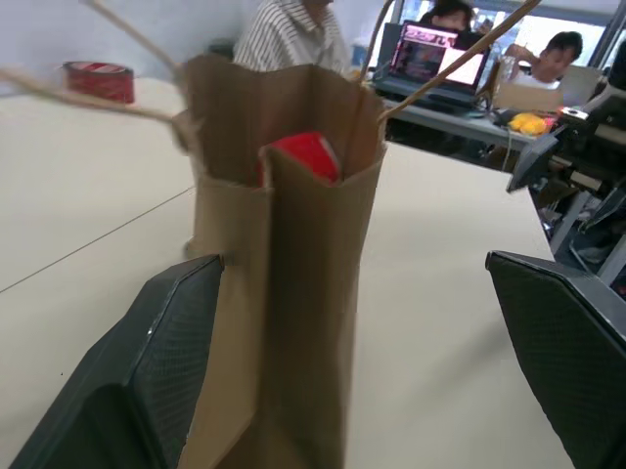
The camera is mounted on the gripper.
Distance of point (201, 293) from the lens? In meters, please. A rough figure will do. 0.08 meters
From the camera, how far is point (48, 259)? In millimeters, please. 321 millimeters
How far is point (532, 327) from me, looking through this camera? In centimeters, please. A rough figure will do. 8 centimeters
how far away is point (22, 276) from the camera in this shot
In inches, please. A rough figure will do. 12 inches
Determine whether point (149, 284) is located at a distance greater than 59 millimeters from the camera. Yes
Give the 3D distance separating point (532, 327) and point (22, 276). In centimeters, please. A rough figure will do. 35 centimeters
